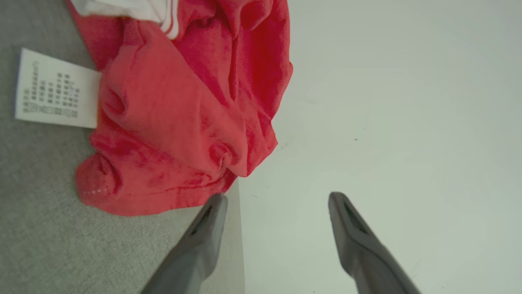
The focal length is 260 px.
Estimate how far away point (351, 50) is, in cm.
49.3
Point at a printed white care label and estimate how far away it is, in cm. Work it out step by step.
Location: (56, 89)
Edges: (17, 83), (97, 93)
Apparent size = √((97 - 17)² + (93 - 83)²) = 81 px
Actual size ≈ 3.2 cm
Depth = focal length × actual size / apparent size = 260 × 3.2 / 81 = 10.3 cm
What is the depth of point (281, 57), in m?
0.223
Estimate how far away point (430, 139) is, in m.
0.559
